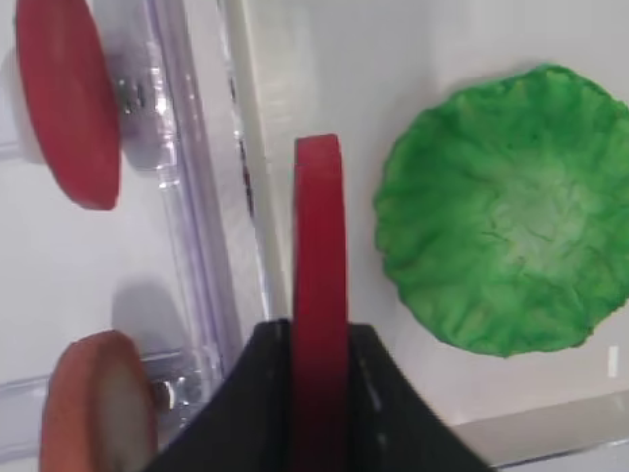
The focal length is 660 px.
Q: How much distance separates the camera from pixel x=618, y=140? Reply in plain English.
A: Measured from the camera, pixel x=618, y=140 is 26.1 cm away.
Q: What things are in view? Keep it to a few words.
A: Green lettuce-like piece, pale tray, clear plastic rack, red and orange-brown rounded pieces, red gripper finger
Q: Find the depth of the red tomato slice at x=317, y=242. Reply in plain English.
A: Looking through the camera, the red tomato slice at x=317, y=242 is about 10.3 cm away.
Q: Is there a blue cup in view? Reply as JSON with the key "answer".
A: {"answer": "no"}
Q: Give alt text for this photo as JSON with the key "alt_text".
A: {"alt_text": "A red gripper finger above a pale tray holding a ruffled green piece, beside a clear plastic rack with red and orange-brown pieces"}
